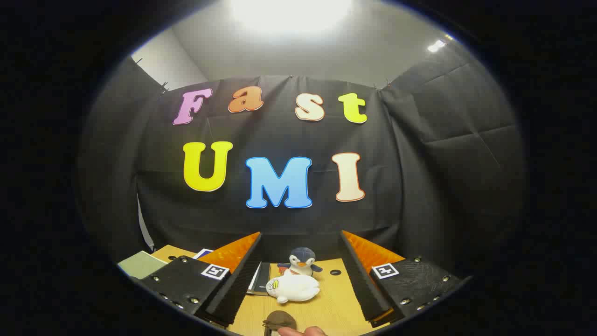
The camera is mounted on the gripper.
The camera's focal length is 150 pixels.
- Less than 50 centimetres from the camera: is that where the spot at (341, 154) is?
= No.
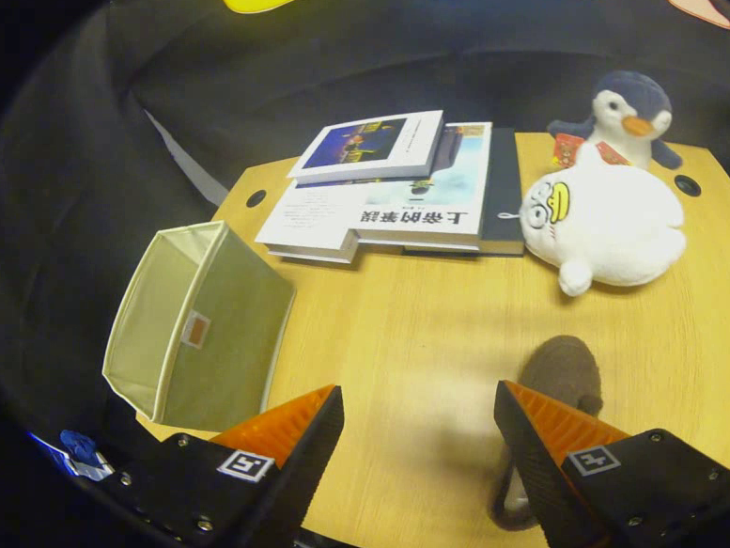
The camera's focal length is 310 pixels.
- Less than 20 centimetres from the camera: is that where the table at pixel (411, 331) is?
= No.
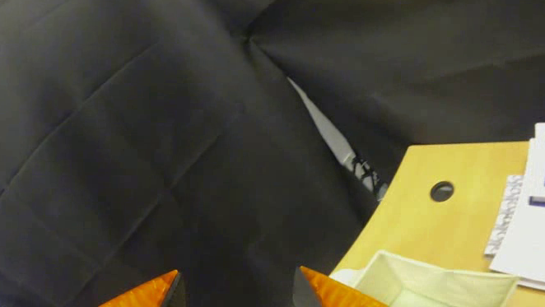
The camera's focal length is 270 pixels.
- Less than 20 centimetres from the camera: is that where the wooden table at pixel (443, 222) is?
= No.
